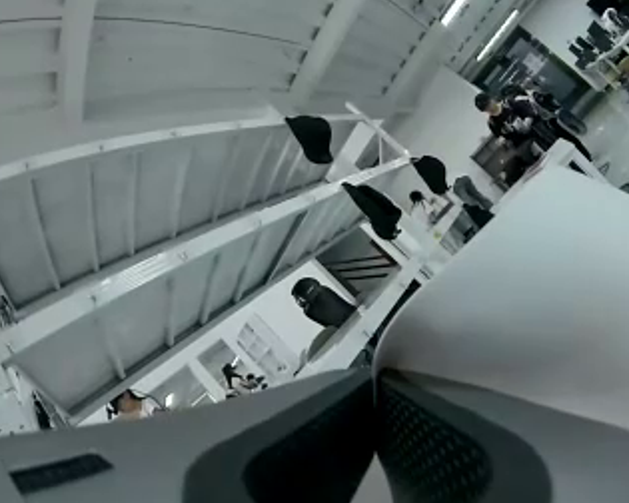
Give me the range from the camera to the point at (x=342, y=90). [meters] 2.42 m
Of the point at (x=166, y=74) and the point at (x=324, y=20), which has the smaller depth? The point at (x=166, y=74)
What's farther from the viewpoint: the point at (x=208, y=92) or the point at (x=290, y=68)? The point at (x=290, y=68)
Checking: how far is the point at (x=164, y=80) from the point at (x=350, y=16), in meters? 1.29 m
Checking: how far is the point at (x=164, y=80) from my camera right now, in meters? 1.52 m
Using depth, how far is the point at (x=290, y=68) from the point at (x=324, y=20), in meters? 0.44 m
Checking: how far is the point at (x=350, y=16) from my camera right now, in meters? 1.75 m
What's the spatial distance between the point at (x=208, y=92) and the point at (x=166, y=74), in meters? 0.33 m
